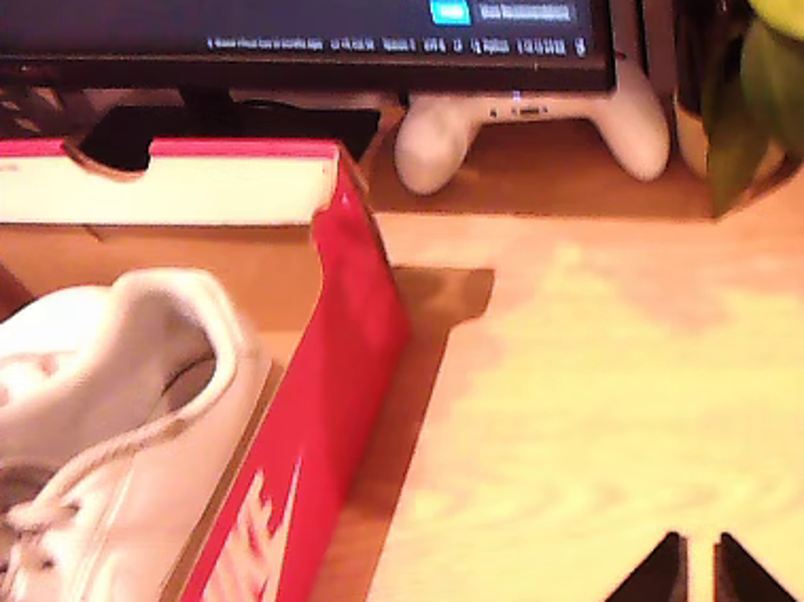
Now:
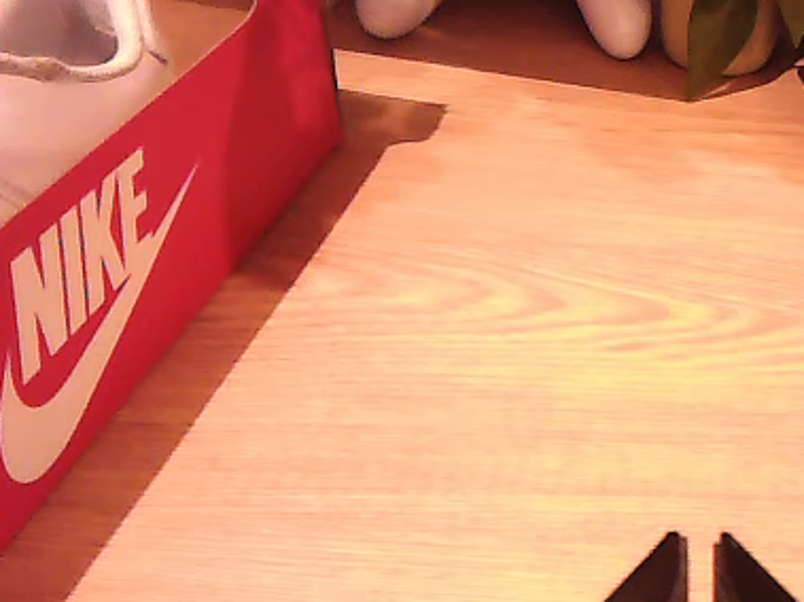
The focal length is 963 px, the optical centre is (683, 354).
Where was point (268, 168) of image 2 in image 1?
[356, 404]
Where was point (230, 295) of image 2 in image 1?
[345, 532]
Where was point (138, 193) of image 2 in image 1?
[264, 504]
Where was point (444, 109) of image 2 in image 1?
[494, 273]
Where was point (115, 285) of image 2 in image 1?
[259, 589]
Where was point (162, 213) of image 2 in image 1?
[283, 504]
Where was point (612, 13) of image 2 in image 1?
[632, 144]
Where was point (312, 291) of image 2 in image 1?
[413, 516]
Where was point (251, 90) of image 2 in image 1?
[332, 353]
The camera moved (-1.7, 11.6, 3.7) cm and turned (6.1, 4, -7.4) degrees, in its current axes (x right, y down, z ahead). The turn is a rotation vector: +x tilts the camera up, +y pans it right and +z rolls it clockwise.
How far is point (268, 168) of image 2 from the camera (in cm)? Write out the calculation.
Same point in image 1: (356, 404)
Lens distortion: small
With the camera's turn undone = (356, 404) rotated by (-6.1, -4, 7.4) degrees = (265, 461)
Shift in y = 461 - 168 = 293 px
Pixels from centre = 461 - 354 = 107 px
Depth = (focal length * move down - pixels from centre * move ahead) / shift = (963 * 11.6 - 107 * 3.7) / 293 = (11170.8 - 395.9) / 293 = 10774.9 / 293 = 36.8 cm
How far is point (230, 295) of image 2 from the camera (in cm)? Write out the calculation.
Same point in image 1: (345, 532)
Lens distortion: small
With the camera's turn undone = (345, 532) rotated by (-6.1, -4, 7.4) degrees = (230, 595)
Shift in y = 595 - 295 = 300 px
Pixels from centre = 595 - 354 = 241 px
Depth = (focal length * move down - pixels from centre * move ahead) / shift = (963 * 11.6 - 241 * 3.7) / 300 = (11170.8 - 891.7) / 300 = 10279.1 / 300 = 34.3 cm
